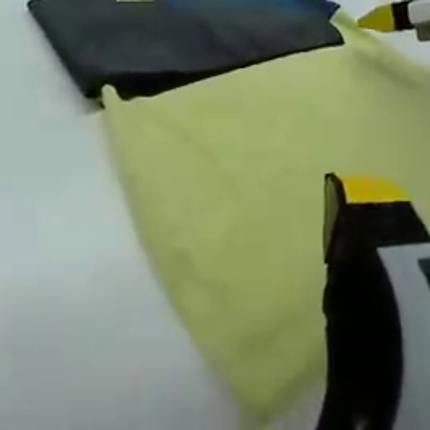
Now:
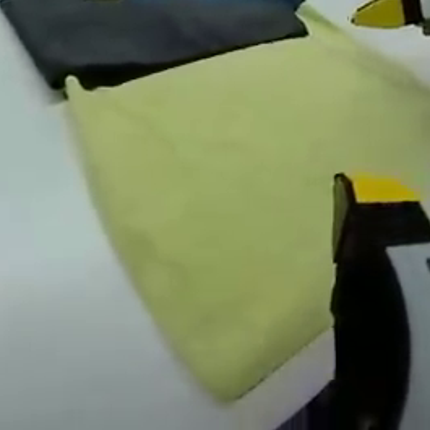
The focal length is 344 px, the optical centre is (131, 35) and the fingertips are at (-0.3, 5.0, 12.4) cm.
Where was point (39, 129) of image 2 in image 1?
[70, 136]
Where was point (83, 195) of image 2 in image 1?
[117, 203]
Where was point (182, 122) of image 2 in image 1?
[223, 134]
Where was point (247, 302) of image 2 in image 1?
[286, 321]
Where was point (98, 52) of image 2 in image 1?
[133, 58]
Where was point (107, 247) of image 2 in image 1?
[142, 257]
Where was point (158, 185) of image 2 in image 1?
[199, 201]
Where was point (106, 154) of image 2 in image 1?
[144, 165]
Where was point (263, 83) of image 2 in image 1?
[302, 93]
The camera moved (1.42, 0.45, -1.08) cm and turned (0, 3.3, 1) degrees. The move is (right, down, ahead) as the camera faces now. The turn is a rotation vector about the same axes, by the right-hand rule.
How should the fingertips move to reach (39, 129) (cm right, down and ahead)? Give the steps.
In image 1: (70, 136)
Lens distortion: too large to triangulate
Estimated depth: about 22.5 cm
Right of the camera: about -6.3 cm
Down from the camera: about 6.5 cm
From the fingertips = (right, down, depth) - fingertips = (-6.3, 6.5, 22.5) - (-0.3, 5.0, 12.4) = (-6.0, 1.5, 10.1) cm
Between the fingers? no
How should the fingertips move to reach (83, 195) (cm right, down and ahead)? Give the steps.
In image 1: (117, 203)
Lens distortion: too large to triangulate
Estimated depth: about 18.5 cm
Right of the camera: about -2.8 cm
Down from the camera: about 9.4 cm
From the fingertips = (right, down, depth) - fingertips = (-2.8, 9.4, 18.5) - (-0.3, 5.0, 12.4) = (-2.5, 4.4, 6.1) cm
Between the fingers? no
